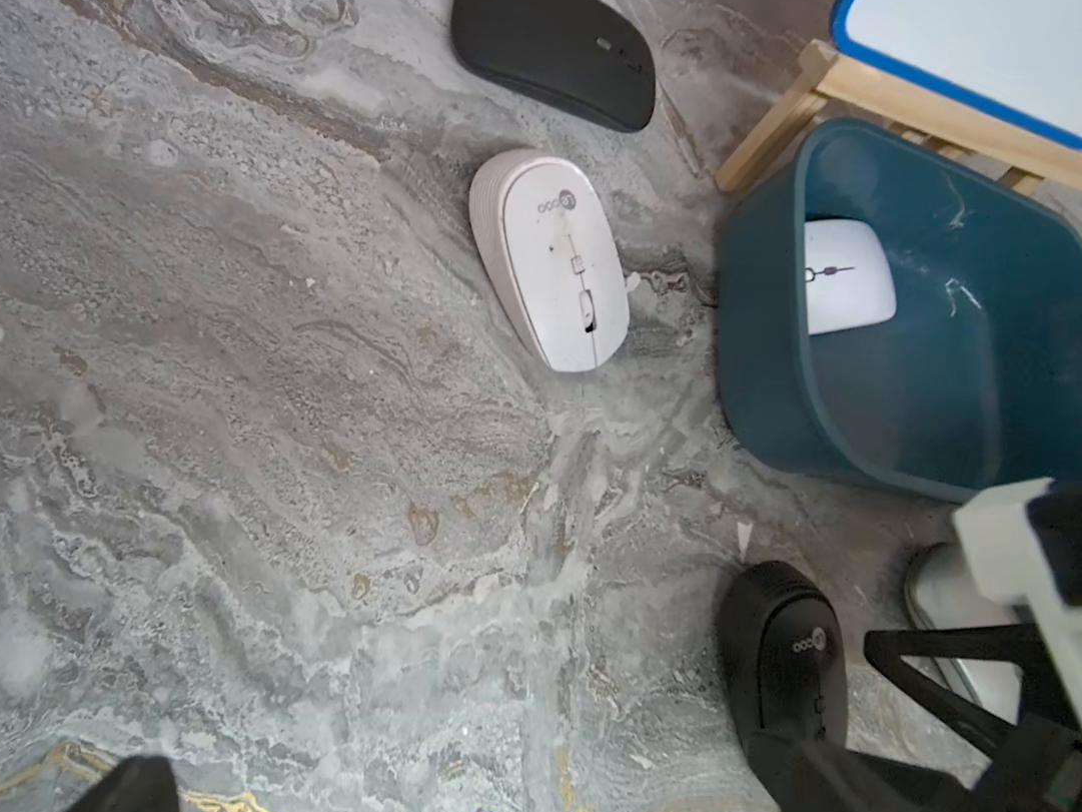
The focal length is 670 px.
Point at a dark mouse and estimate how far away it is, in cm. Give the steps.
Pixel: (533, 34)
Opposite edges: (453, 1), (655, 84)
Span in pixels = sqrt((655 - 453)^2 + (84 - 1)^2) = 218 px
Real span: about 10.6 cm
Distance = focal length * real span / span in pixels = 670 * 10.6 / 218 = 32.6 cm
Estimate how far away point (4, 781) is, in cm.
20.5
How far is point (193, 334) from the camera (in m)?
0.249
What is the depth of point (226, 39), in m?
0.274
